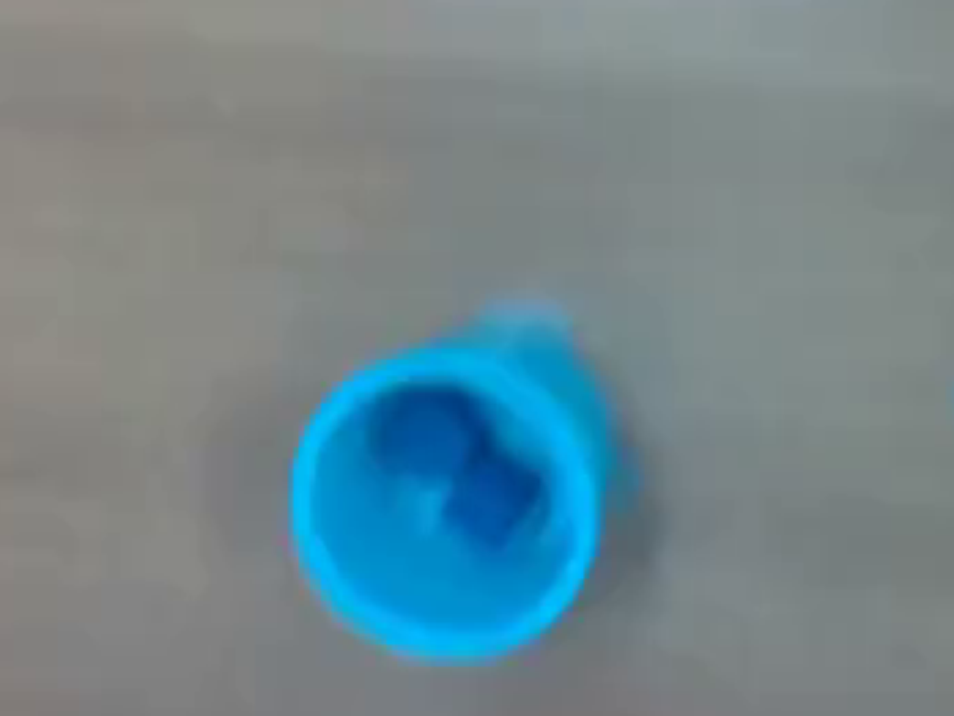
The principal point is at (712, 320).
Operator: Can you work out the 3D position of the light blue cup relative to the camera? Please use x right, y down, z forward and give the numbers in centimeters.
Robot: (-9.2, 5.6, 58.6)
